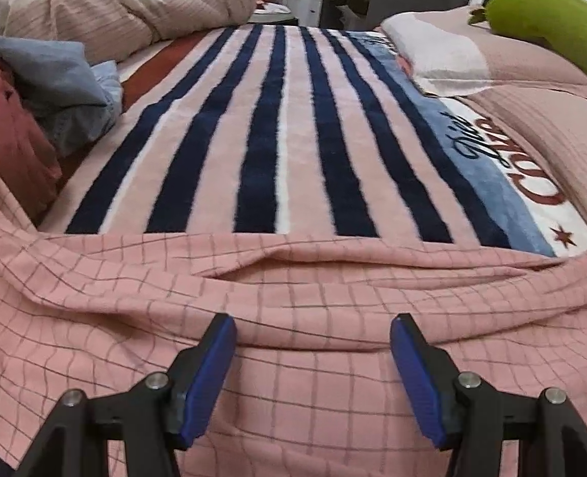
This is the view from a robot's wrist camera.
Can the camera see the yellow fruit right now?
No.
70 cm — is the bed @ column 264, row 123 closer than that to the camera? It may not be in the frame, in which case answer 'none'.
Yes.
